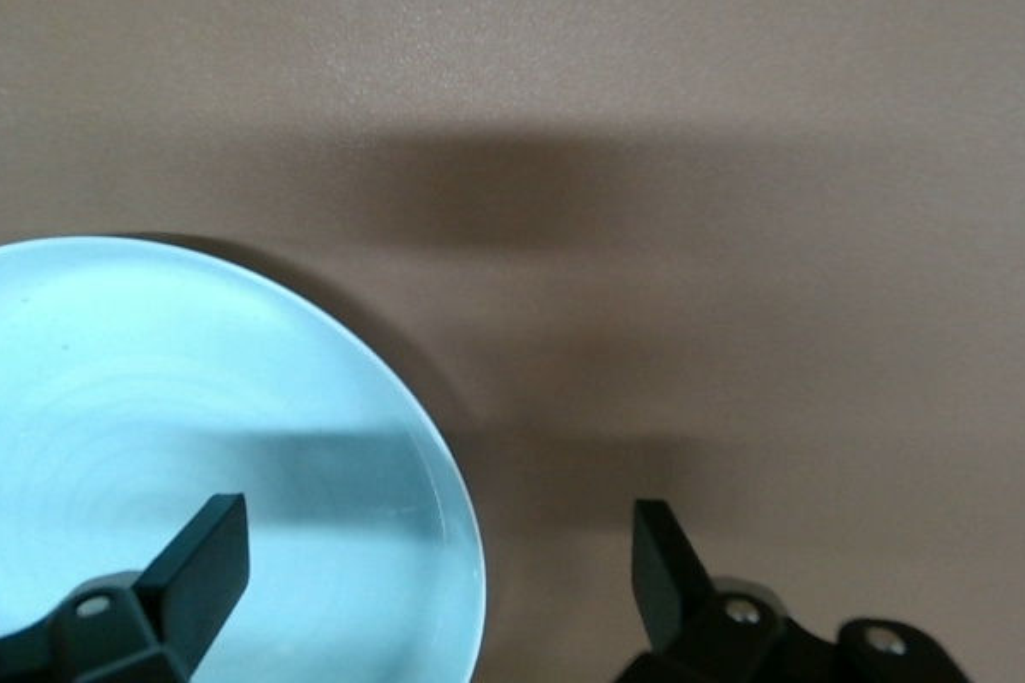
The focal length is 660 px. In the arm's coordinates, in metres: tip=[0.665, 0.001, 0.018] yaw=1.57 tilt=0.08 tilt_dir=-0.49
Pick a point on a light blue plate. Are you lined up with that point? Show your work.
Light blue plate: pixel (127, 379)
Where the gripper would land: (449, 498)
Offset right in the picture: about -0.087 m
Offset up in the picture: about 0.030 m
Picture right, in the arm's axes = (cos(yaw), sin(yaw)) = (cos(1.57), sin(1.57)) = (0.001, 1.000)
Picture up, in the arm's axes = (-sin(yaw), cos(yaw)) = (-1.000, 0.001)
Move = offset right * picture right + offset up * picture up = -0.087 * (0.001, 1.000) + 0.030 * (-1.000, 0.001) = (-0.030, -0.087) m
Goal = tip + move = (0.665, 0.001) + (-0.030, -0.087) = (0.635, -0.086) m
Distance to move = sqrt((-0.030)^2 + (-0.087)^2) = 0.092 m
Lined up (within 0.02 m)? 0.092 >= 0.02, so no
